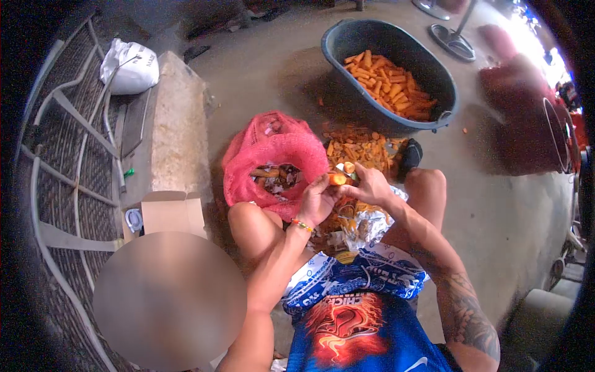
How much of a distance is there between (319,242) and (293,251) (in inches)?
17.07

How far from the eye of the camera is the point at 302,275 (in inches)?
18.61

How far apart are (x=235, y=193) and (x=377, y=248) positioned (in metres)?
0.58

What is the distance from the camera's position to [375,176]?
45.2 cm

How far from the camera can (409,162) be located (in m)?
0.85

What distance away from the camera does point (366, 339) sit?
257 mm

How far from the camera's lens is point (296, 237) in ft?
1.45

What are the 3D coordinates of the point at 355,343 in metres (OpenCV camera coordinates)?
(0.089, 0.259, 0.247)

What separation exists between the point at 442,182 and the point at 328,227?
0.53 m

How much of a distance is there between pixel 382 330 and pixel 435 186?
0.36 metres

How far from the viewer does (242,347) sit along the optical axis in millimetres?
237

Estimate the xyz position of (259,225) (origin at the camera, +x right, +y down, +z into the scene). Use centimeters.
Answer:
(-11.4, 7.8, 46.6)

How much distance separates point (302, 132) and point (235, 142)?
0.28m

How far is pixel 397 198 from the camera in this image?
1.380 feet

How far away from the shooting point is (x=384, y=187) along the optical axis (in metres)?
0.43

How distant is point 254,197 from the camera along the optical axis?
2.481 feet

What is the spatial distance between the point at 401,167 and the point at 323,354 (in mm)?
881

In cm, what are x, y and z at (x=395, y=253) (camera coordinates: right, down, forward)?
(24.2, 15.8, 45.0)
